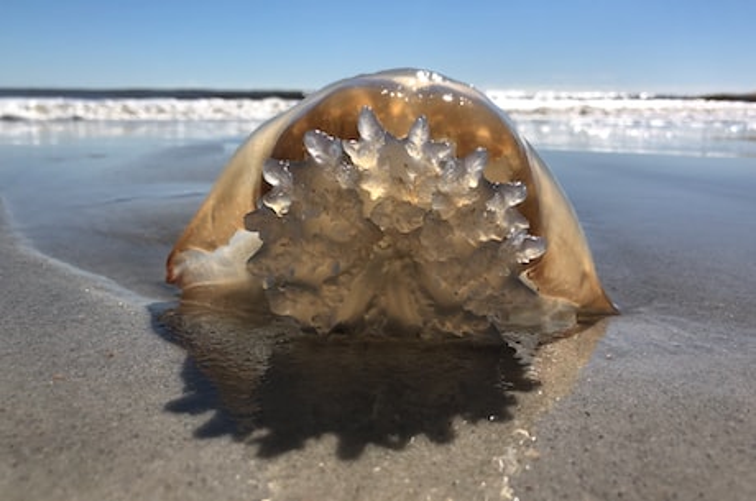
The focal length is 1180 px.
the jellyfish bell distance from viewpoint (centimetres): 47.7
